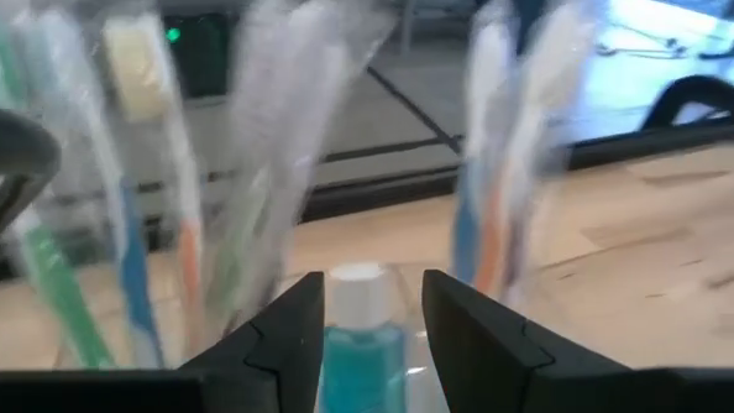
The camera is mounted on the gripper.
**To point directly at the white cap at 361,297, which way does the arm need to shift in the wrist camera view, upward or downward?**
Go down.

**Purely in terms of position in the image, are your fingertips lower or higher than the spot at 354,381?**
In the image, the fingertips appear higher than the spot at 354,381.

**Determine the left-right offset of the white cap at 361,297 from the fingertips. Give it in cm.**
Close to 0.3 cm to the left.

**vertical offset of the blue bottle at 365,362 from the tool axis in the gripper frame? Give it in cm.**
It's 4.6 cm down in the gripper's frame.

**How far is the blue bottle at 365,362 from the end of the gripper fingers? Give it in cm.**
I estimate 5.1 cm.

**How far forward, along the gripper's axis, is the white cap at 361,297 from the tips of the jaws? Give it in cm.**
About 3.1 cm, forward only.

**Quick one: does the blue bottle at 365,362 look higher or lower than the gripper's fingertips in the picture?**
In the picture, the blue bottle at 365,362 appears lower than the gripper's fingertips.

